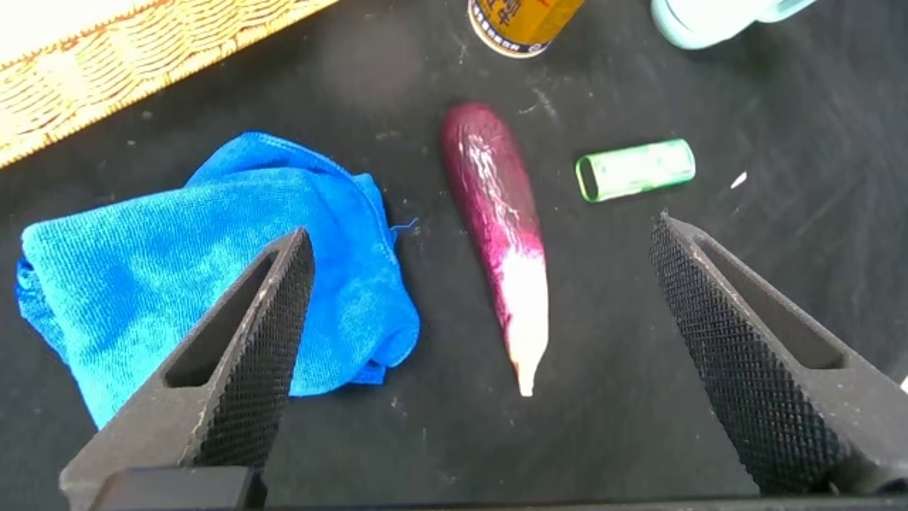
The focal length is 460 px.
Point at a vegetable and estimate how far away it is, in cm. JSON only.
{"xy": [487, 175], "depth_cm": 25.5}
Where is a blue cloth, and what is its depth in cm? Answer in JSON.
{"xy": [131, 264], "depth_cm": 17.8}
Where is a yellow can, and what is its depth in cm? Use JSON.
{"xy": [518, 26], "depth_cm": 29.0}
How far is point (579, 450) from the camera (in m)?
0.277
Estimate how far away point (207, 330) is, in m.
0.084
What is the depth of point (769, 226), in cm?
35.0
